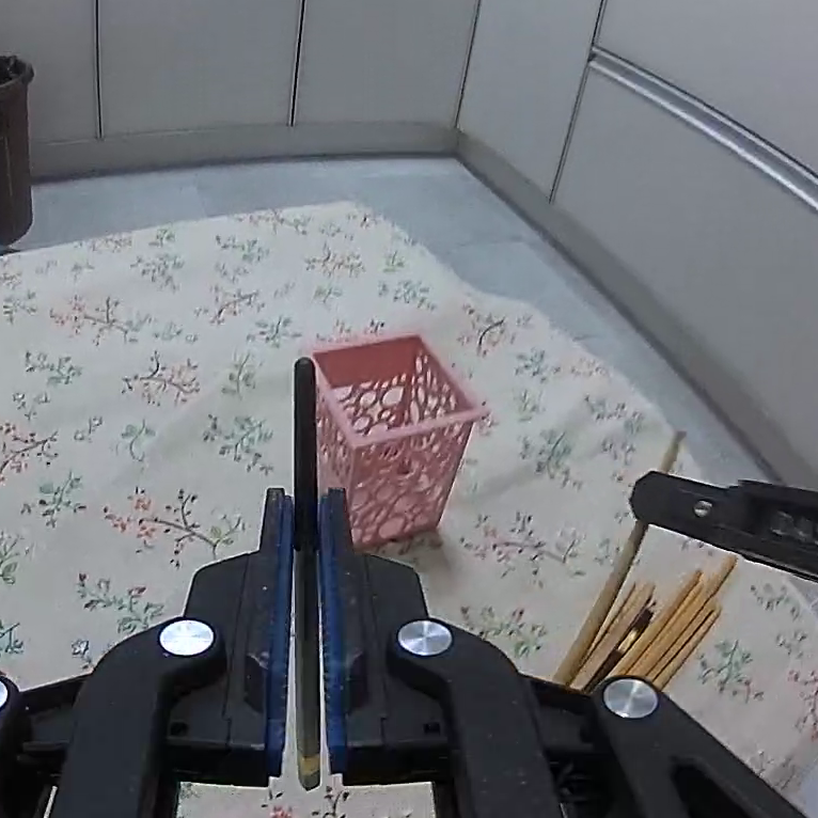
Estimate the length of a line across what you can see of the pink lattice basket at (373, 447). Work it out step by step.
Physical size ≈ 12.0 cm
Opposite edges: (394, 335), (409, 535)
Size in pixels = √((409 − 394)² + (535 − 335)²) = 201 px
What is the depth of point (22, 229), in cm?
109.8
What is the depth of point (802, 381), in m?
0.715
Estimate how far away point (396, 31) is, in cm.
128.4
